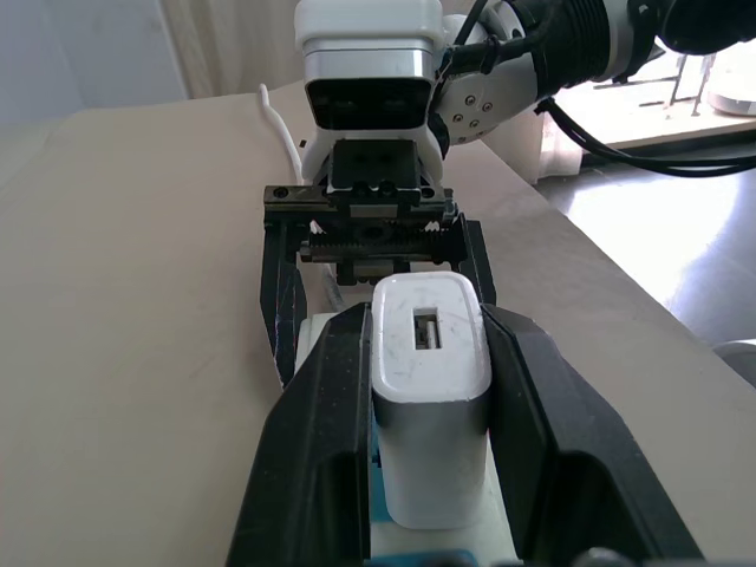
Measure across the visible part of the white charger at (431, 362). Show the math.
Physical size ~ 6.0 cm
Opposite edges: (431, 272), (431, 529)
Size in the image = 529 - 272 = 257 px
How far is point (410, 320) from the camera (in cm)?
9.8
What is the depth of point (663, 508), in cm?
6.2
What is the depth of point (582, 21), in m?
0.233
